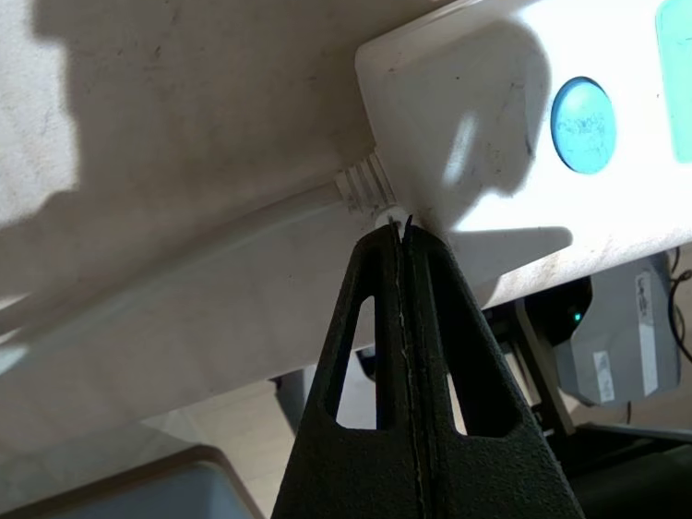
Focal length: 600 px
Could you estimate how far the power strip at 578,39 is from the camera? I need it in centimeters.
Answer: 11.9 cm.
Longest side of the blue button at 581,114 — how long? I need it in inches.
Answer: 0.8 in.
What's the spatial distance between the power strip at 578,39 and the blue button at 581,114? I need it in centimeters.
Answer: 1.5 cm.
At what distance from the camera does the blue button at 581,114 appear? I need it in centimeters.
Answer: 12.3 cm.
